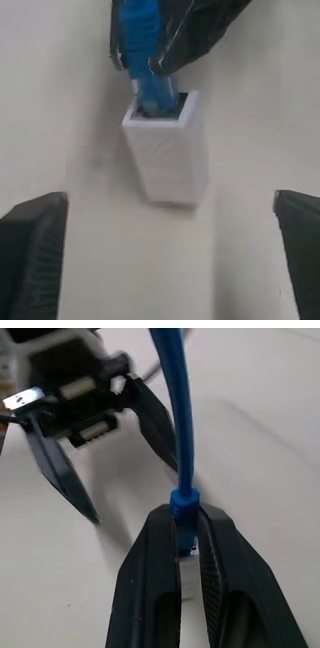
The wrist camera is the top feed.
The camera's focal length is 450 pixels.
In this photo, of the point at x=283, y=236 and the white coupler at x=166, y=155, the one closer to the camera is the point at x=283, y=236.
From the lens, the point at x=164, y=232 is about 6 inches away.
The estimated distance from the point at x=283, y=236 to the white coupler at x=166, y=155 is 2 inches.
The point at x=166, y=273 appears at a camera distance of 6 inches.
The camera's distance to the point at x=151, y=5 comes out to 4 inches.
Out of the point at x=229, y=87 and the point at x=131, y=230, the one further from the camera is the point at x=229, y=87.
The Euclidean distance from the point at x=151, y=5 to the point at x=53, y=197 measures 2 inches.
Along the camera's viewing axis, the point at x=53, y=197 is 4 inches out.
